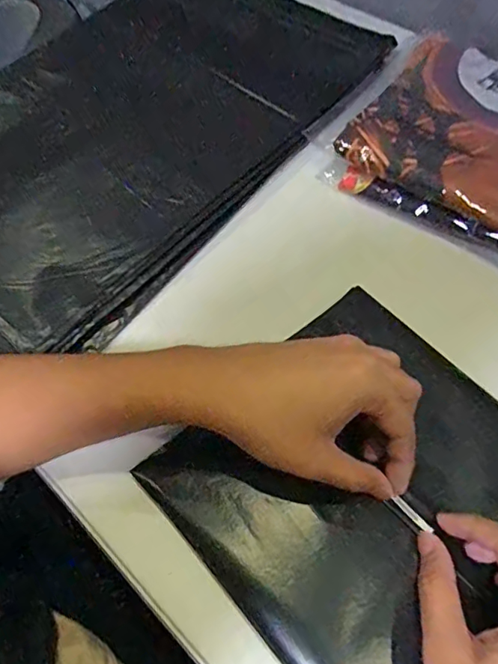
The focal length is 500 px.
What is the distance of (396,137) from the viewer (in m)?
0.451

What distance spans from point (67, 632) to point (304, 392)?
1.038 feet

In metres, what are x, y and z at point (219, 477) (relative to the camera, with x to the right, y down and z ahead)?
(-0.021, 0.099, 0.337)

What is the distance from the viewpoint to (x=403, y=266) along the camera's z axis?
43.5 cm

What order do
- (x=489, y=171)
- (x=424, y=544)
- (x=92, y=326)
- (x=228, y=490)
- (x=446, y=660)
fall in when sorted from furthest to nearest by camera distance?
1. (x=489, y=171)
2. (x=92, y=326)
3. (x=228, y=490)
4. (x=424, y=544)
5. (x=446, y=660)

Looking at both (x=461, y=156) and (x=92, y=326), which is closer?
(x=92, y=326)

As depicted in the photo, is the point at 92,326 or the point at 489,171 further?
the point at 489,171

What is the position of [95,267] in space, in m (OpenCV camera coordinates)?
(-0.131, -0.055, 0.414)

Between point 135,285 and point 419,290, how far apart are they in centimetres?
23.6

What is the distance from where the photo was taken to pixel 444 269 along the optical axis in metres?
0.434

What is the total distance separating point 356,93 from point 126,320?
1.123ft

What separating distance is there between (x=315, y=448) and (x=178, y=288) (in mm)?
200

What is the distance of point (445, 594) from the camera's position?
26.9 cm

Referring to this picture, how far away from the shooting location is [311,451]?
28.2cm

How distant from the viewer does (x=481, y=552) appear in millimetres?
304

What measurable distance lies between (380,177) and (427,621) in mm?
345

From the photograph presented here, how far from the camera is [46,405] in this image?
0.299m

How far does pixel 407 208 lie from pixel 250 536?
304 mm

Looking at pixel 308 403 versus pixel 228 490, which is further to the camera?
pixel 228 490

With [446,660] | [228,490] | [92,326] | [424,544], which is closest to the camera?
[446,660]

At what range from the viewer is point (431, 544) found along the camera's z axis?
0.970 feet

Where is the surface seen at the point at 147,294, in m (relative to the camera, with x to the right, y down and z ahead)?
(-0.087, -0.031, 0.414)

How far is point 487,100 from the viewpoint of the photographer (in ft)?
1.560
